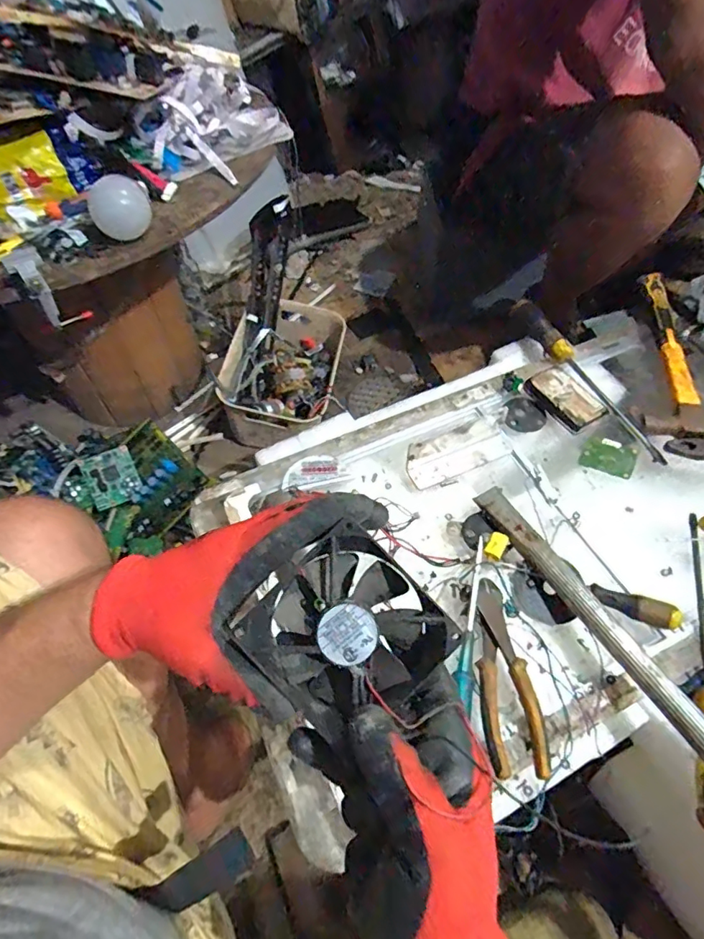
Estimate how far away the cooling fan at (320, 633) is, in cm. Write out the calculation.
Edge pixels: (253, 551), (423, 724)
Physical size ≈ 13.8 cm
Size in the image = √((423 - 253)² + (724 - 551)²) = 243 px
Focal length ≈ 510 px
Distance from the camera = focal length · physical size / size in the image = 510 · 13.8 / 243 = 29.0 cm
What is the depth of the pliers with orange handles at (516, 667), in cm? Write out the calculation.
Edge pixels: (482, 579), (547, 780)
Physical size ≈ 19.6 cm
Size in the image = √((547 - 482)² + (780 - 579)²) = 211 px
Distance from the camera = focal length · physical size / size in the image = 510 · 19.6 / 211 = 47.4 cm
